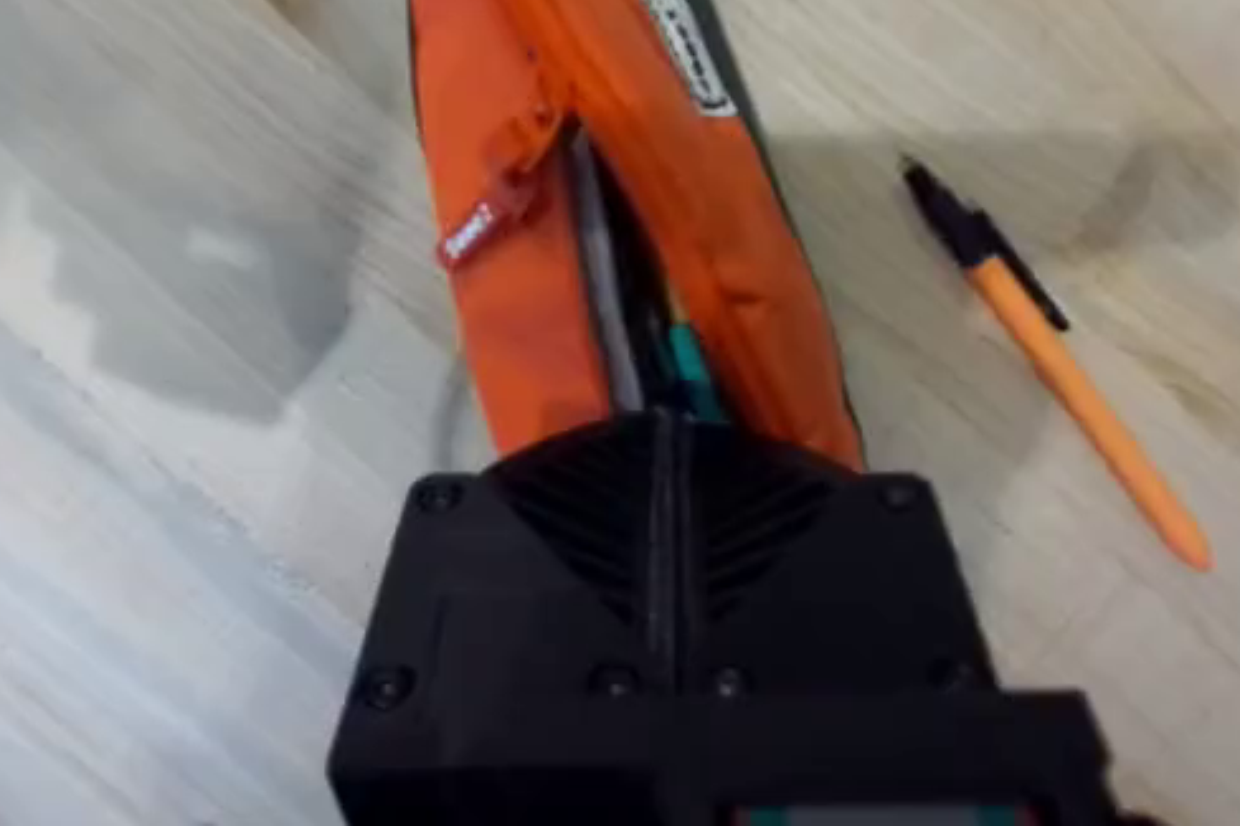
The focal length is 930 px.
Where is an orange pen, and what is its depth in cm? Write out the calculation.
Pixel: (1068, 371)
Edges: (916, 163), (1214, 563)
Apparent size = √((1214 − 916)² + (563 − 163)²) = 499 px
True size ≈ 14.8 cm
Distance = focal length × true size / apparent size = 930 × 14.8 / 499 = 27.6 cm
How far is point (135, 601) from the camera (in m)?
0.31
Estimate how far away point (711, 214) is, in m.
0.20
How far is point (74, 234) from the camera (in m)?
0.29
